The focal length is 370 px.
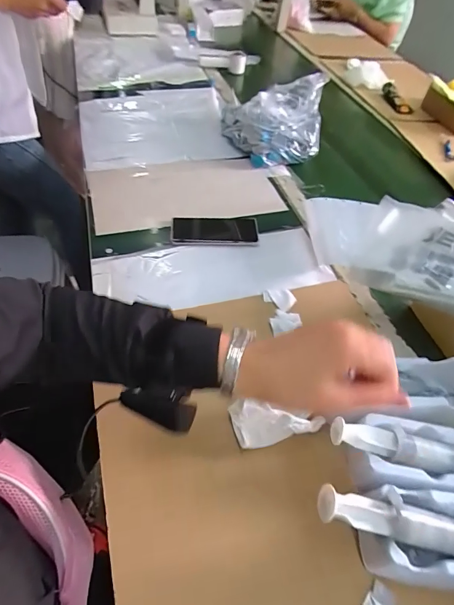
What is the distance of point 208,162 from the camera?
2.811 feet

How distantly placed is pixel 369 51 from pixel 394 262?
177.0 centimetres

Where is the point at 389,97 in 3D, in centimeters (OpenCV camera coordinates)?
(53.0, -66.8, 119.3)

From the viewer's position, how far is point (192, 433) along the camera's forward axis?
1.396 feet

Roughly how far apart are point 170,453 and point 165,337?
17.1 centimetres

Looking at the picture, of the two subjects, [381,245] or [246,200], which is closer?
[381,245]

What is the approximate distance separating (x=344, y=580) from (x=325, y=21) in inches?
89.09

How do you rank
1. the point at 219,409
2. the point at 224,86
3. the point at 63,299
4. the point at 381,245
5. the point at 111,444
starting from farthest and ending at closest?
the point at 224,86 > the point at 381,245 > the point at 219,409 > the point at 111,444 > the point at 63,299

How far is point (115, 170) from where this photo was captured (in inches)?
31.49

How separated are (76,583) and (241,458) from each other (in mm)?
225

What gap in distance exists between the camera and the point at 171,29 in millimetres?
1452

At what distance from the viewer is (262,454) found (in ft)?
1.387

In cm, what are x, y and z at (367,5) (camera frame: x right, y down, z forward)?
(72.4, -152.8, 188.5)

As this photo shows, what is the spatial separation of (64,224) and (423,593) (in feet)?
4.343

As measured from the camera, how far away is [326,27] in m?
1.782

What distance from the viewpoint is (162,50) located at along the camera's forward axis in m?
1.261

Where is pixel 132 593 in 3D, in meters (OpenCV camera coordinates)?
(-0.088, 0.270, 0.339)

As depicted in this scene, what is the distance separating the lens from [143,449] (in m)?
0.409

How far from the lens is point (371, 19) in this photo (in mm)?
1755

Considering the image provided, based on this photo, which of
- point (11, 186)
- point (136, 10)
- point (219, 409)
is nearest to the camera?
point (219, 409)

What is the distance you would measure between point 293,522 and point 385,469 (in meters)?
0.110

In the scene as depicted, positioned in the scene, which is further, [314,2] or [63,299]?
[314,2]

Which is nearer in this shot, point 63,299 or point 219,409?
point 63,299
